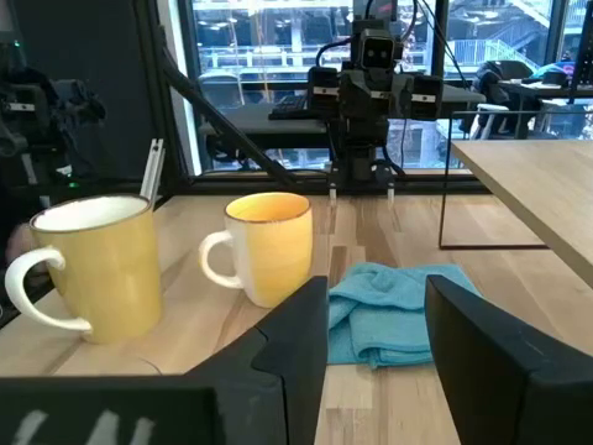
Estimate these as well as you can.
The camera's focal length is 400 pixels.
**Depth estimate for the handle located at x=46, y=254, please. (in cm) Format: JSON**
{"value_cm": 31.1}

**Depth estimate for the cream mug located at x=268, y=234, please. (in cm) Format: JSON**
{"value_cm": 37.0}

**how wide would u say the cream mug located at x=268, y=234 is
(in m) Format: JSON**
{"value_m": 0.108}

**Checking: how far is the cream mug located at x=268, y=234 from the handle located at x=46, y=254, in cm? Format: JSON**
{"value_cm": 17.5}

